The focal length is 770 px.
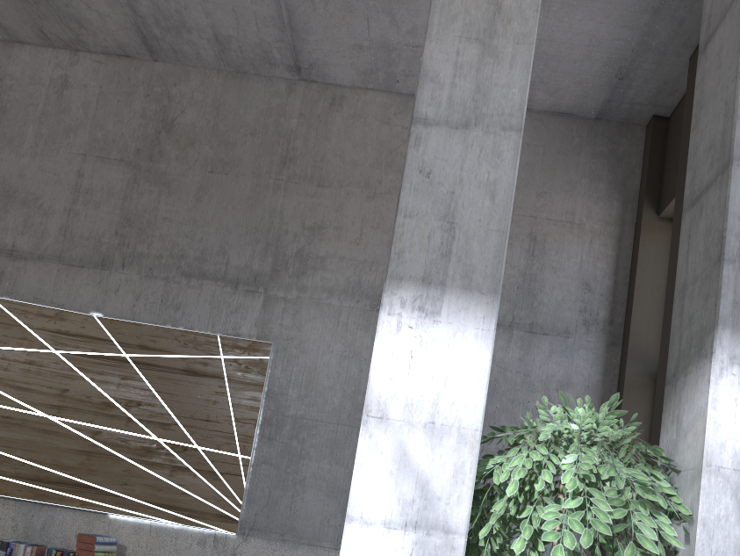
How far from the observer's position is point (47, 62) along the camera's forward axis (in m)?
7.02

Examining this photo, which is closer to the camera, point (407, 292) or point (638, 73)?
point (407, 292)

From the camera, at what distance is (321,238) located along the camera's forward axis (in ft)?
21.1

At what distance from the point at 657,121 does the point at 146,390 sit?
4621 millimetres

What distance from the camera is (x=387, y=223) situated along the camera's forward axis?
643 cm

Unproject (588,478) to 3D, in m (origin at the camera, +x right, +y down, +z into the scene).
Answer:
(0.70, 0.64, 2.40)

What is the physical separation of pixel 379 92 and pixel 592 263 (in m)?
2.30

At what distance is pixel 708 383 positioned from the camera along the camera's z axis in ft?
8.40

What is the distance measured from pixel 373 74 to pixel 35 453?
4034 millimetres

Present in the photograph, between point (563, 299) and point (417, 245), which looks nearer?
point (417, 245)

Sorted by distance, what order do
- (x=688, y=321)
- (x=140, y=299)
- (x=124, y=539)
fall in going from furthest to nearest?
1. (x=140, y=299)
2. (x=124, y=539)
3. (x=688, y=321)

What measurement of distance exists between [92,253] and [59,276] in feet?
1.07

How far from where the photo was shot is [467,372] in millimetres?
2598

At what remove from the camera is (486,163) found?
2.83 metres

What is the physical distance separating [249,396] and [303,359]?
51 cm

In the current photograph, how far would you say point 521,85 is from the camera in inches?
115

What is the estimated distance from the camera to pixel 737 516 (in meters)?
2.40

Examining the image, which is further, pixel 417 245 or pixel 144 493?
pixel 144 493

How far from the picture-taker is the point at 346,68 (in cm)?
656

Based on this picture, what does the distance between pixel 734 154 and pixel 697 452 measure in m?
1.07

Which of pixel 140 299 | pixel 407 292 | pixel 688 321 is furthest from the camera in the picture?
pixel 140 299

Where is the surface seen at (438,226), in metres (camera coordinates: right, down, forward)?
(0.24, -0.18, 2.76)

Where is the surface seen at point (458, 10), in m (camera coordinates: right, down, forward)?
(0.33, -0.98, 3.02)
